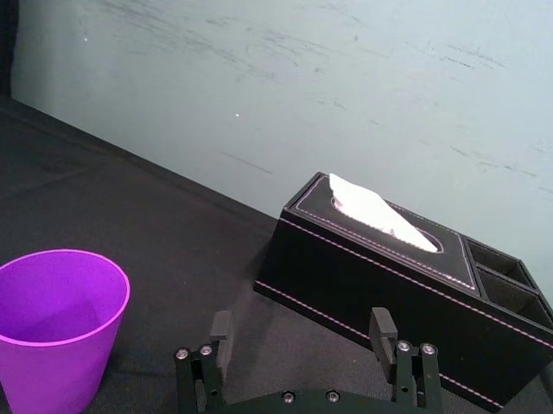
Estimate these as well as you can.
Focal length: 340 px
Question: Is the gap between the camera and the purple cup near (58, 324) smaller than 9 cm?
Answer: nope

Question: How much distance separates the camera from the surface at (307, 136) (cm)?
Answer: I'd estimate 67.5 cm.

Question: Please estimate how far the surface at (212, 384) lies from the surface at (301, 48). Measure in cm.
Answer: I get 61.2 cm.

